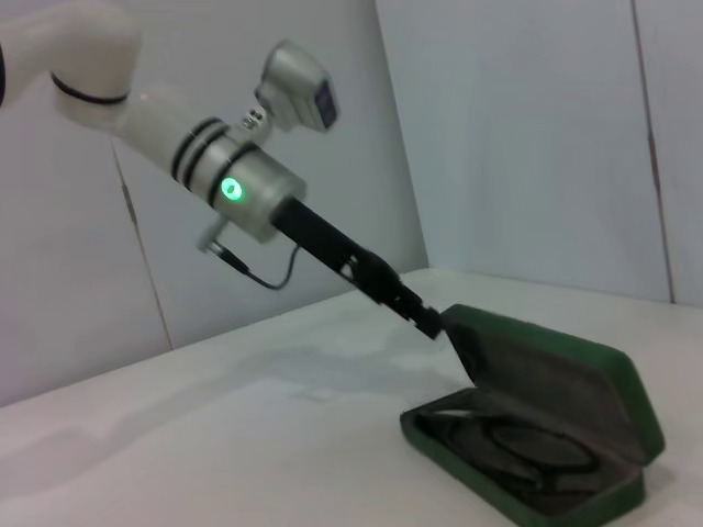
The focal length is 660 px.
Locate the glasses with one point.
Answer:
[515,445]

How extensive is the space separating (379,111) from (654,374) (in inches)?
22.13

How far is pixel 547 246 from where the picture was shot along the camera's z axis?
752 mm

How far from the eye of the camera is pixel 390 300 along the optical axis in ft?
1.47

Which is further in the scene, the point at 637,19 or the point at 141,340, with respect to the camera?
the point at 141,340

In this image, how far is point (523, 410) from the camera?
1.393 feet

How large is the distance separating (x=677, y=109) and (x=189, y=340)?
23.37 inches

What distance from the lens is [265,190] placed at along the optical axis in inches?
17.51

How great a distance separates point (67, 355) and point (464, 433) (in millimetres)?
517

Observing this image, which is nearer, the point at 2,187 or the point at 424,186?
the point at 2,187

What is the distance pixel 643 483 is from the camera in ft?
1.15

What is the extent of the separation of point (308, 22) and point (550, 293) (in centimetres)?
45.8

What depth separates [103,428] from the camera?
0.61 meters

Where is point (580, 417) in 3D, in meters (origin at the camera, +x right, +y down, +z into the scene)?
(0.125, 0.086, 0.377)

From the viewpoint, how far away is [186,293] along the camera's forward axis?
32.43 inches

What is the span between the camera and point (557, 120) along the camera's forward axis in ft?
2.24

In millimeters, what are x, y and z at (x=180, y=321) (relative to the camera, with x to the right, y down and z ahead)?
(-220, 69, 824)

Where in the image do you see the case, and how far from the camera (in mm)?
[621, 385], 333 mm

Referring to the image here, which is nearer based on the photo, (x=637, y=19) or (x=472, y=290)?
(x=637, y=19)
